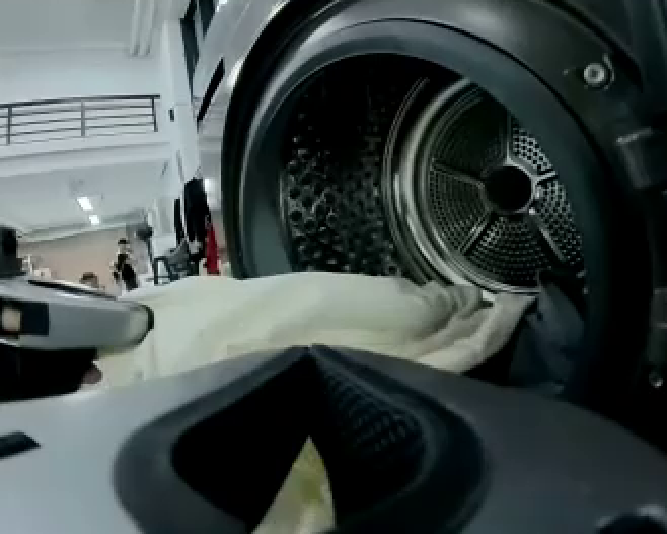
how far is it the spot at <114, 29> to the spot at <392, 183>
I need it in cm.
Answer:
634
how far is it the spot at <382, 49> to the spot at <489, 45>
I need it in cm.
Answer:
8
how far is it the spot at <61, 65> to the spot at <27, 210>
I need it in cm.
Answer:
266
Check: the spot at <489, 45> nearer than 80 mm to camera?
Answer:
No.
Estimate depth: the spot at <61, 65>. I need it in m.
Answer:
3.35
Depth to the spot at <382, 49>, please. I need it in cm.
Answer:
17
